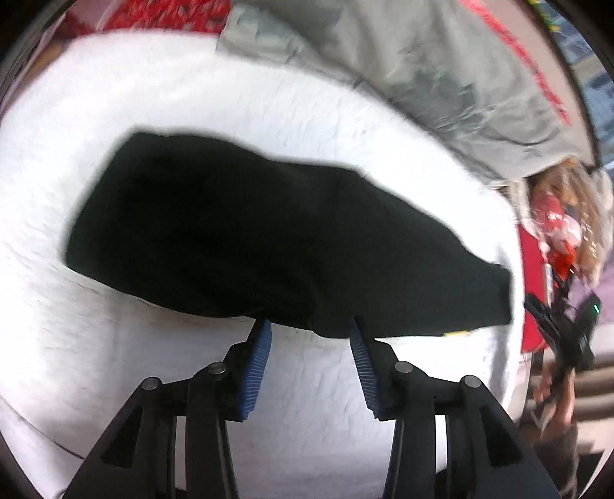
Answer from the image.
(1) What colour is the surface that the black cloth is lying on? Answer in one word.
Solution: White
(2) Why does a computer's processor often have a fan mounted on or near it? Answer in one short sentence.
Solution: The fan carries away heat so the processor doesn't overheat.
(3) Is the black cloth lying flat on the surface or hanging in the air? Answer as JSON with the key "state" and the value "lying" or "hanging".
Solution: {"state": "lying"}
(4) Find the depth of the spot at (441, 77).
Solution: 0.254 m
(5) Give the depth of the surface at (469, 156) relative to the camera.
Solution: 0.366 m
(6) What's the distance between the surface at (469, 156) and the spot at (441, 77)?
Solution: 0.177 m
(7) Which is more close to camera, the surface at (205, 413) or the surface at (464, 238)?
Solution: the surface at (205, 413)
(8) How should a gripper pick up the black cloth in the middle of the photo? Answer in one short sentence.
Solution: Pinch it by an edge or corner and lift it gently.
